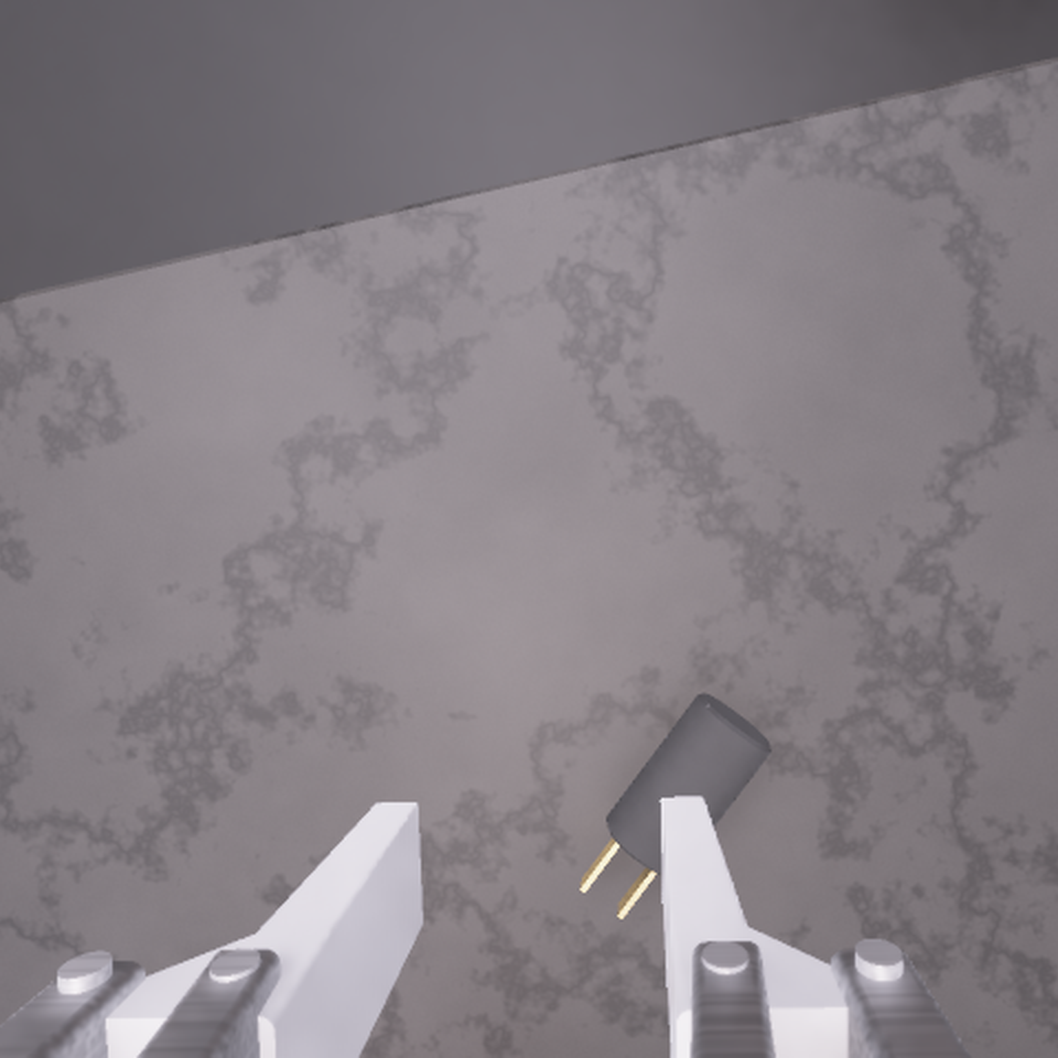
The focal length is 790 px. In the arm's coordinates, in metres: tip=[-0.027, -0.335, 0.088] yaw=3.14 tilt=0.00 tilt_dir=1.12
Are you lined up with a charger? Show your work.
Charger: at (682, 768)
Spot straight below the gripper: (584, 687)
Offset right in the picture ~ 0.026 m
Offset up in the picture ~ -0.017 m
Picture right, in the arm's axes = (cos(yaw), sin(yaw)) = (cos(3.14), sin(3.14)) = (-1.000, 0.002)
Picture up, in the arm's axes = (-sin(yaw), cos(yaw)) = (-0.002, -1.000)
Move = offset right * picture right + offset up * picture up = 0.026 * (-1.000, 0.002) + (-0.017) * (-0.002, -1.000) = (-0.026, 0.017) m
New position = tip + move = (-0.027, -0.335) + (-0.026, 0.017) = (-0.053, -0.318) m
Length of the move = sqrt((-0.026)**2 + 0.017**2) = 0.031 m
Lined up (within 0.02 m)? 0.031 >= 0.02, so no
